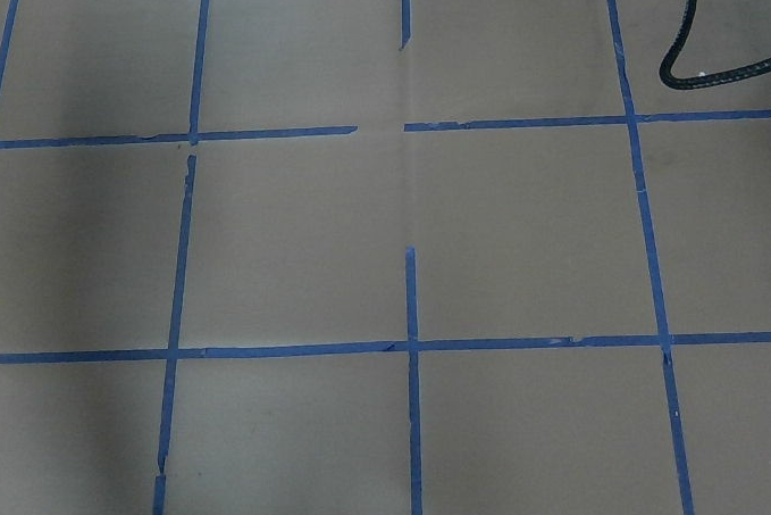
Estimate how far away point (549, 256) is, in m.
0.814
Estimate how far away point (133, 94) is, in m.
0.922
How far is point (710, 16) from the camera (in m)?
0.916
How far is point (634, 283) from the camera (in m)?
0.800
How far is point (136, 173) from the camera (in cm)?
87.9
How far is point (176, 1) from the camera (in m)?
0.972
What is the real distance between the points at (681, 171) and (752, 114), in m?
0.108
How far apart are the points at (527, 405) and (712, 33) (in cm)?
46.9
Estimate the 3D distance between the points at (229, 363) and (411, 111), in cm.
32.9
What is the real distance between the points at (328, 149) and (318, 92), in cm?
7.1
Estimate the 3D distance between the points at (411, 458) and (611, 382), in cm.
20.5
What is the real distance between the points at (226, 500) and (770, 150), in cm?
65.7
